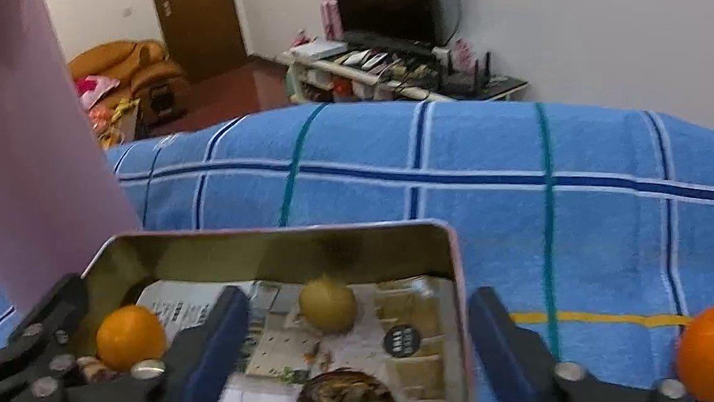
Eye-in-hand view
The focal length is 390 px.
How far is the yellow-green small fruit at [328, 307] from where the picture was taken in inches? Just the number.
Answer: 7.1
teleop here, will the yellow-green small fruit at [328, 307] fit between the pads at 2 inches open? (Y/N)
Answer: Y
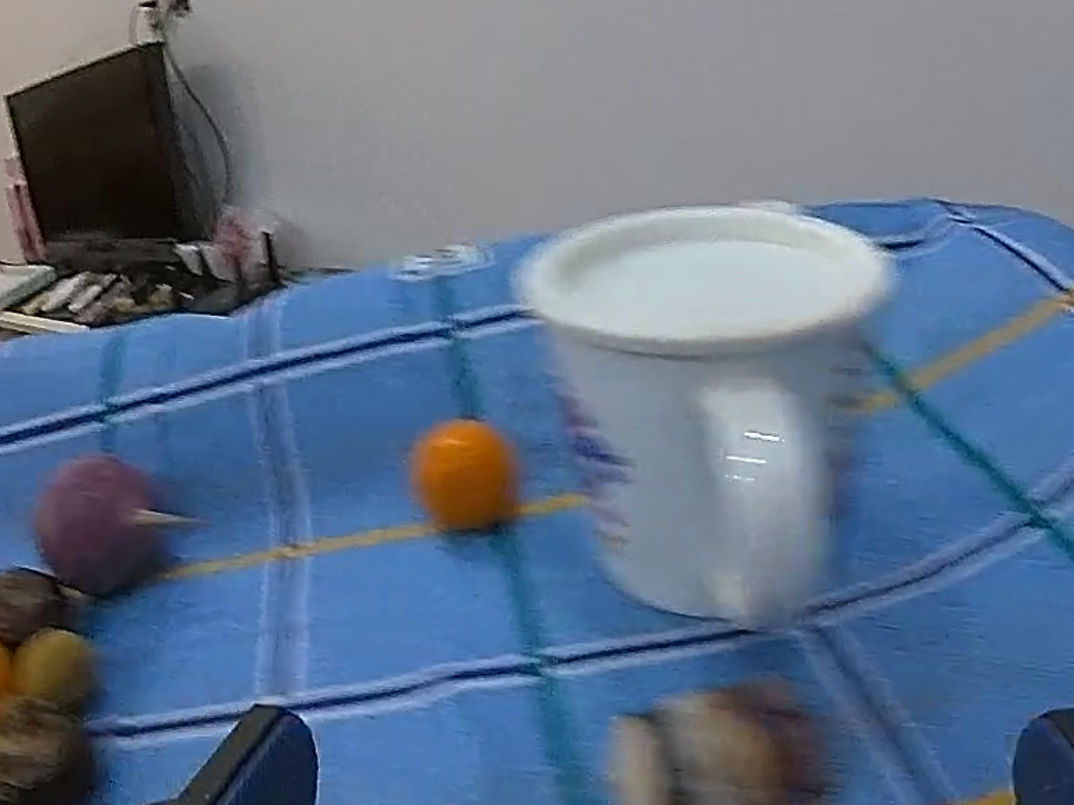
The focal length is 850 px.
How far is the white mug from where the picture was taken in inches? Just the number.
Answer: 7.4
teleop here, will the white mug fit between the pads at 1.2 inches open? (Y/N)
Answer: N
